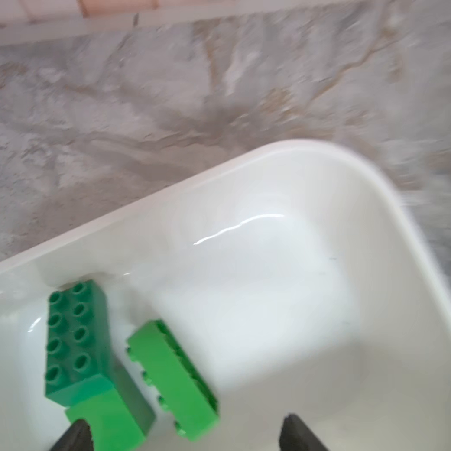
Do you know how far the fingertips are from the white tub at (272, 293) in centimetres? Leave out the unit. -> 12.2
